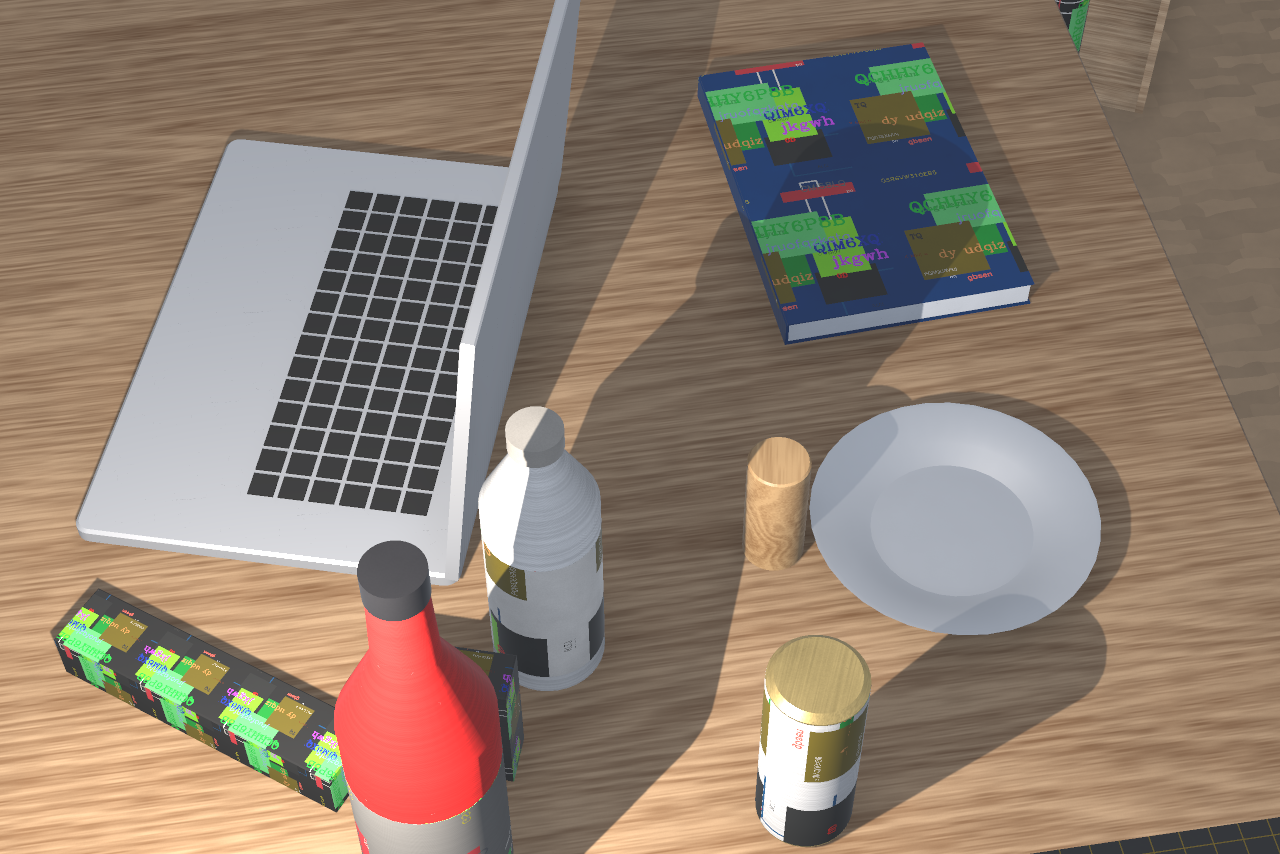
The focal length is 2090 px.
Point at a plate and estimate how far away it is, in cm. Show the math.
Location: (955, 518)
Edges: (811, 519), (1099, 519)
Span in pixels = 1099 - 811 = 288 px
True span ≈ 17.1 cm
Depth = focal length * true span / span in pixels = 2090 * 17.1 / 288 = 124.1 cm
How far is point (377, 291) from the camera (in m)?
1.373
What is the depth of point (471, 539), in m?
1.261
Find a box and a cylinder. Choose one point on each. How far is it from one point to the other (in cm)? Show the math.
Box: at (207, 695), depth ≈ 115.2 cm
Cylinder: at (776, 503), depth ≈ 119.4 cm
Difference in the image plane ≈ 33.2 cm
Depth difference = 119.4 - 115.2 = 4.2 cm
Total distance = sqrt(difference in the image plane^2 + depth difference^2) = sqrt(33.2^2 + 4.2^2) = 33.5 cm
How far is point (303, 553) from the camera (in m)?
1.241
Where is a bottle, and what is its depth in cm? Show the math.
Location: (543, 555)
Edges: (483, 554), (601, 543)
Span in pixels = sqrt((601 - 483)^2 + (554 - 543)^2) = 119 px
True span ≈ 6.3 cm
Depth = focal length * true span / span in pixels = 2090 * 6.3 / 119 = 110.6 cm
